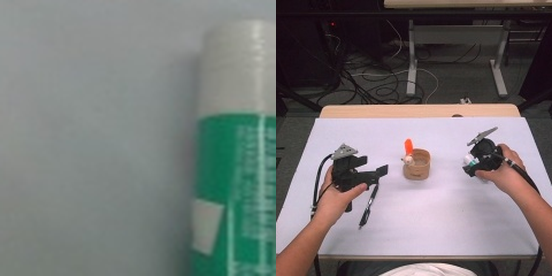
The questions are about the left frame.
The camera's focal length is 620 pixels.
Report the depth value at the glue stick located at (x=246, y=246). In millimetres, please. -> About 147 millimetres.
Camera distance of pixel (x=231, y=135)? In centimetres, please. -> I'd say 15.4 centimetres.
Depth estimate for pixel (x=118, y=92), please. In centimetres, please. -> Approximately 17.5 centimetres.
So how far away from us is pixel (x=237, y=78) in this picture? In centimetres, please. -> Around 15.8 centimetres.
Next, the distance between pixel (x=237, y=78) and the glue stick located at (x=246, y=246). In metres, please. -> ~0.042 metres
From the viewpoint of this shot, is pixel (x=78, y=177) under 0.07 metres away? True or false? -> False.
